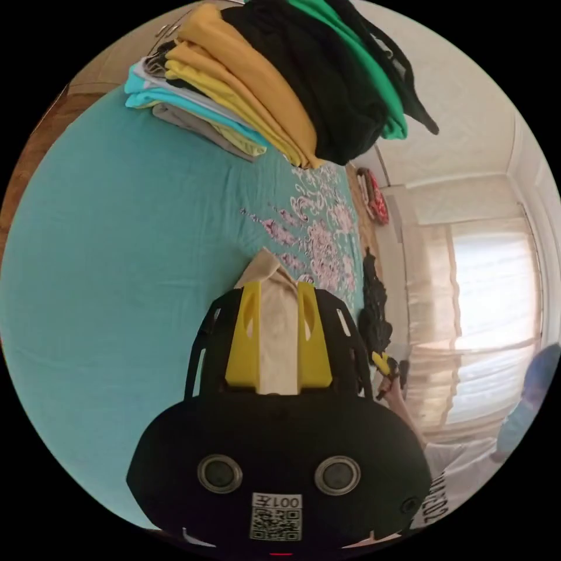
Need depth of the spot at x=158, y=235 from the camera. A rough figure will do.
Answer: 18 cm
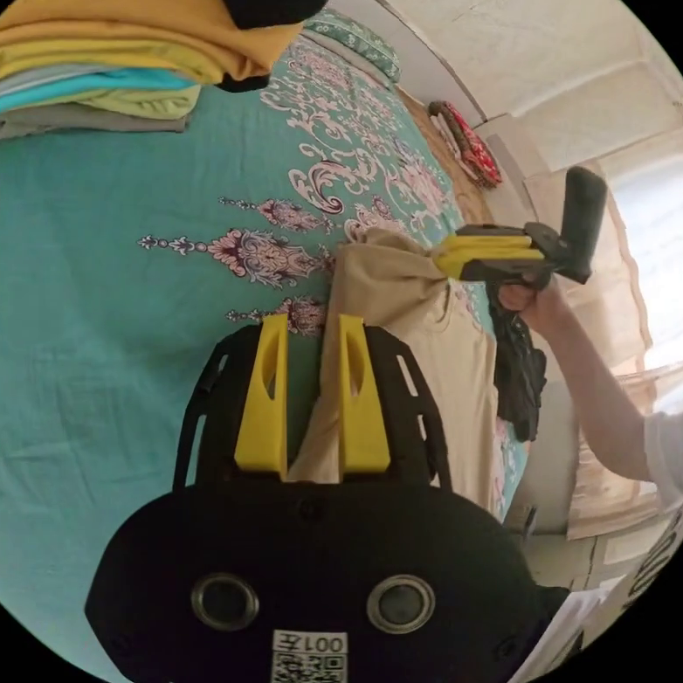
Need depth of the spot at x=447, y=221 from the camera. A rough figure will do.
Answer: 63 cm
